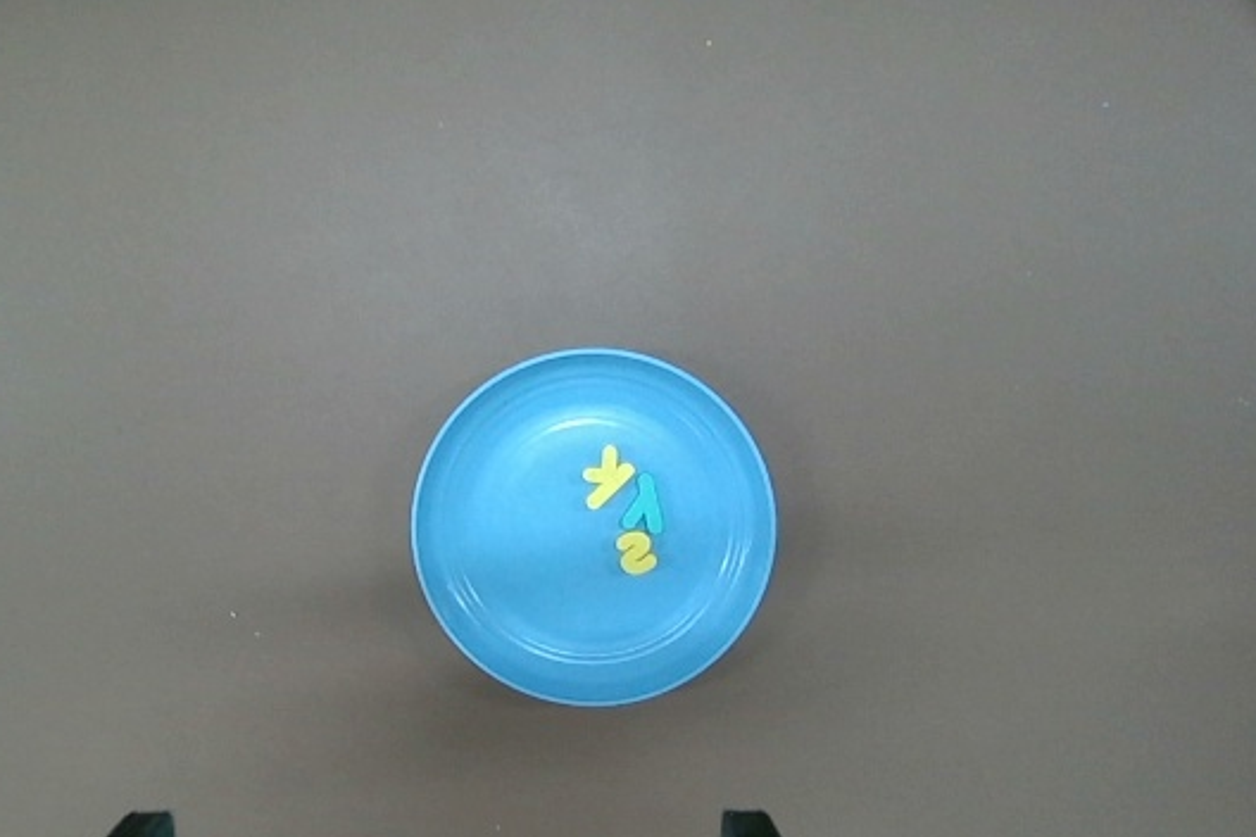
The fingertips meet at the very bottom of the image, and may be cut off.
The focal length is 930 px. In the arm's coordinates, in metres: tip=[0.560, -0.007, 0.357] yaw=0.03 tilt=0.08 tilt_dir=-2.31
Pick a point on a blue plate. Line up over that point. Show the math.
Blue plate: pixel (588, 605)
Going straight down, the gripper lands at: (528, 499)
Error right in the picture ≈ 0.032 m
Error up in the picture ≈ -0.060 m
Picture right, in the arm's axes = (cos(yaw), sin(yaw)) = (cos(0.03), sin(0.03)) = (1.000, 0.030)
Picture up, in the arm's axes = (-sin(yaw), cos(yaw)) = (-0.030, 1.000)
Move = error right × picture right + error up × picture up = 0.032 × (1.000, 0.030) + (-0.060) × (-0.030, 1.000) = (0.034, -0.059) m
New position = tip + move = (0.560, -0.007) + (0.034, -0.059) = (0.594, -0.066) m
Distance to move = √(0.034² + (-0.059)²) = 0.068 m
Lined up before the move (within 0.02 m)? 0.068 ≥ 0.02, so no
